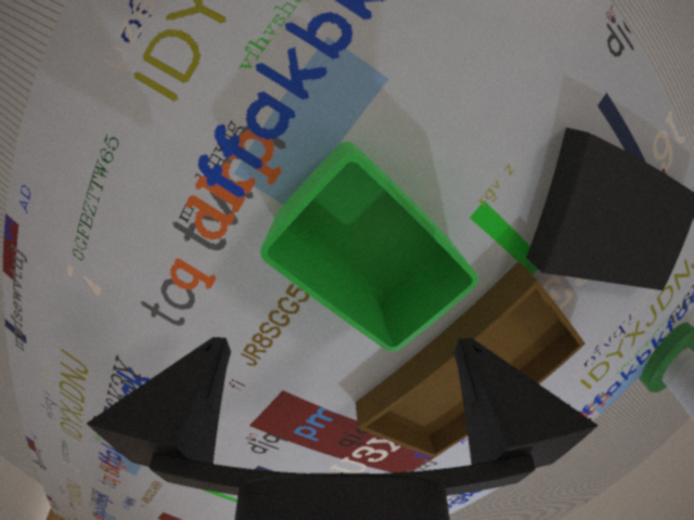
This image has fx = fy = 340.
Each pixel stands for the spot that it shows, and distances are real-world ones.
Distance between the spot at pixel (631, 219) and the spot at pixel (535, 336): 4.1 inches
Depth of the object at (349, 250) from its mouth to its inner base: 1.5 inches
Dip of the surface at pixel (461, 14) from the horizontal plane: 0 deg
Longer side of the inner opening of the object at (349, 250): 2.9 inches
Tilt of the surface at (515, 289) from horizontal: 90 deg
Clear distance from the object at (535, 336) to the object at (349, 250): 1.7 inches
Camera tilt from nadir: 27 deg
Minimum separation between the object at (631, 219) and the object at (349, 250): 2.0 inches
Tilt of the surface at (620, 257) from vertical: 90 deg
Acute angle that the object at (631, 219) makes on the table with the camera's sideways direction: 9 deg
